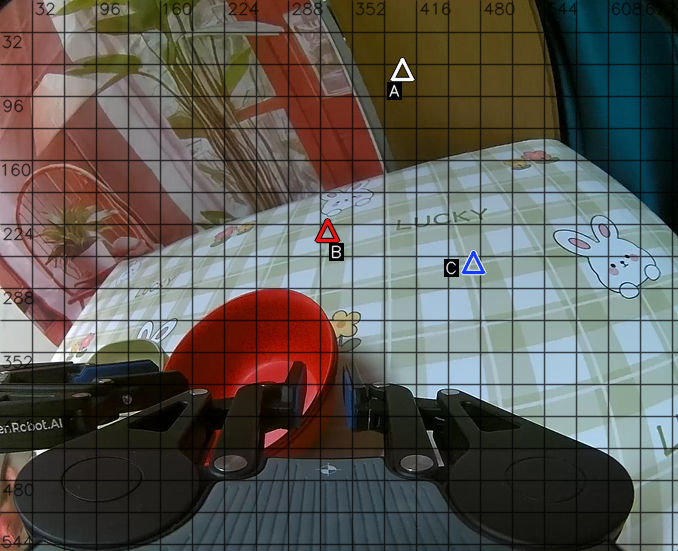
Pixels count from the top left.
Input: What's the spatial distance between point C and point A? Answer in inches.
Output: 12.8 inches.
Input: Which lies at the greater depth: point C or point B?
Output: Point B.
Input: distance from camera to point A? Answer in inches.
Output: 14.2 inches.
